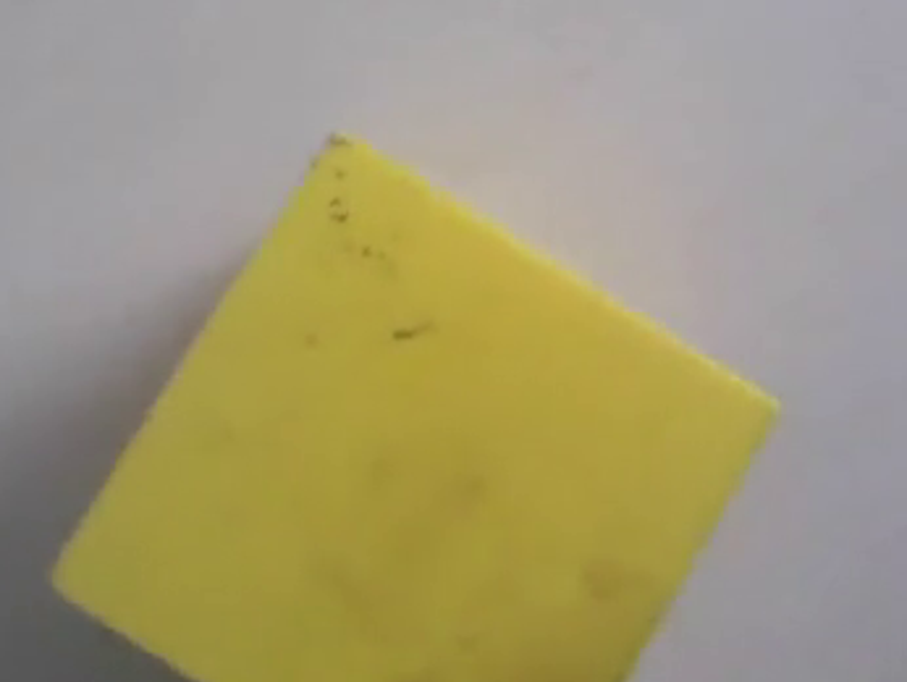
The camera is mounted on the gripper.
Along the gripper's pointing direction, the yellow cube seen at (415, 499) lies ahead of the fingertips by 2 centimetres.
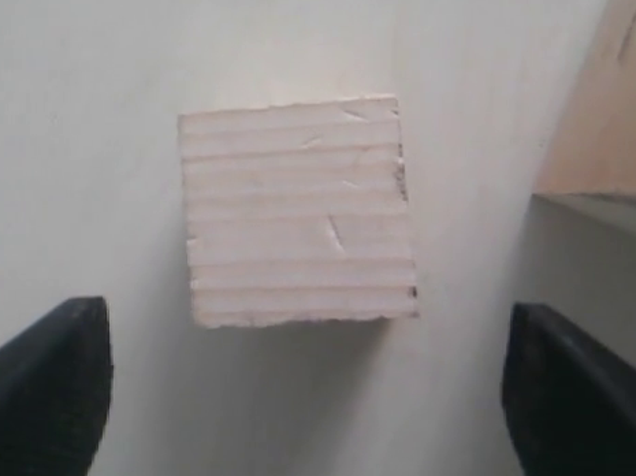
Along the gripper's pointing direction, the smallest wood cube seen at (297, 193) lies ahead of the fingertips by 3 centimetres.
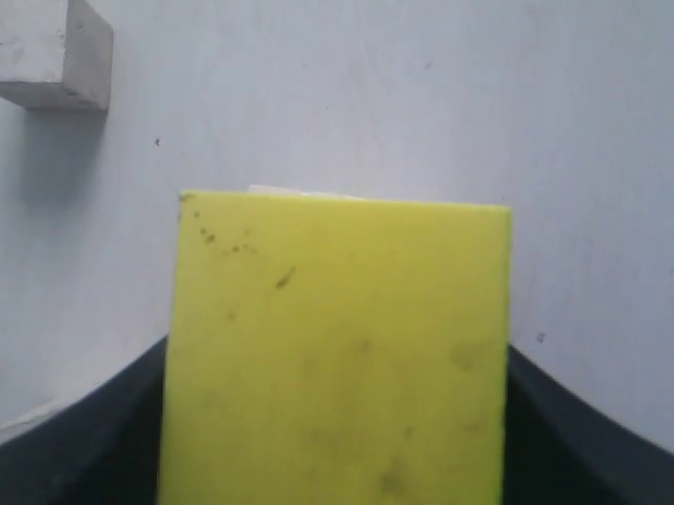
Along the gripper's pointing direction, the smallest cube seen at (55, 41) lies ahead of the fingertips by 12 centimetres.
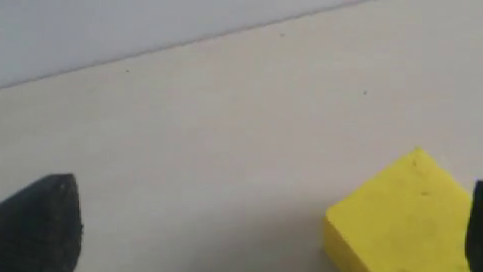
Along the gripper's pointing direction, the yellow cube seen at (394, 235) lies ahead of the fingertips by 8 centimetres.
